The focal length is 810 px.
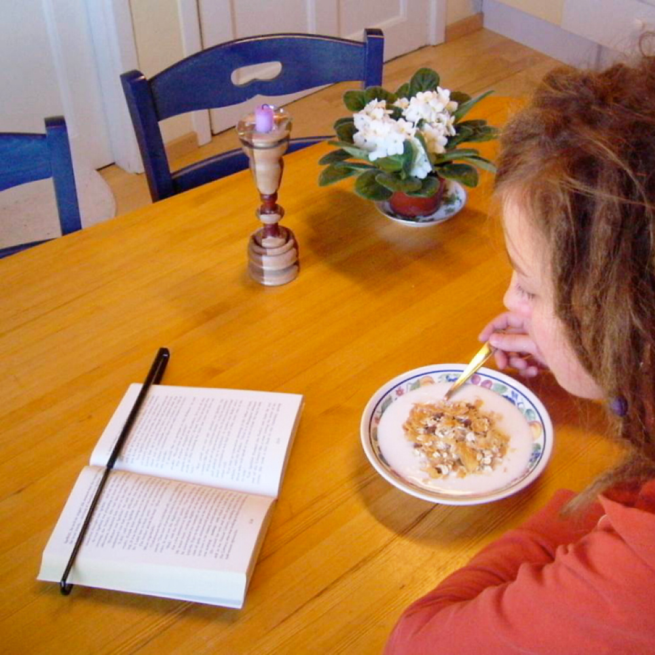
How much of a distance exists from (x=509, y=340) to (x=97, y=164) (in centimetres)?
216

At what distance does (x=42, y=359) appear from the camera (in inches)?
43.0

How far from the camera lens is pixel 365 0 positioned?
320cm

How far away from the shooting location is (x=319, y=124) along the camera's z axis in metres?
3.08

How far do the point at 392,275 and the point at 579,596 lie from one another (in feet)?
2.10

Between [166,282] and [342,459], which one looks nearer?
[342,459]

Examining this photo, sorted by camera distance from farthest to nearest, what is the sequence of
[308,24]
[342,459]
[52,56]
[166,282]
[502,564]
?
[308,24]
[52,56]
[166,282]
[342,459]
[502,564]

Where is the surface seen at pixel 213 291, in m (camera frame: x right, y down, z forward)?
(-0.17, -0.05, 1.20)

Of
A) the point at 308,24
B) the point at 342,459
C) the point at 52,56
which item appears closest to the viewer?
the point at 342,459

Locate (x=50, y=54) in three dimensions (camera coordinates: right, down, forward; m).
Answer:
(-0.87, -0.86, 2.55)

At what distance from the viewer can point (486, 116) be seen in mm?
1543

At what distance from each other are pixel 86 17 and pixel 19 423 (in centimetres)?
194

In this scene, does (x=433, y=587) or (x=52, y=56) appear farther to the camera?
(x=52, y=56)

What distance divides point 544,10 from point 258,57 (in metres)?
2.14

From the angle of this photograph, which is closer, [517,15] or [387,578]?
[387,578]

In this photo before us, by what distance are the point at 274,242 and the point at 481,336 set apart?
12.8 inches

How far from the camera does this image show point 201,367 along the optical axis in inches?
42.6

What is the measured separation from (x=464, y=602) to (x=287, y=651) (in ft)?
0.57

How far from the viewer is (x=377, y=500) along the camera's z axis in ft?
3.00

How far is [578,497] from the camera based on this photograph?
0.80 meters

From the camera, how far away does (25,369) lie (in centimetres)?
108

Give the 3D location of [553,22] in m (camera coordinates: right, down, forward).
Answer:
(0.90, -1.22, 3.24)

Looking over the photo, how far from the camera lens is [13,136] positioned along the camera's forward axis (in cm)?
129
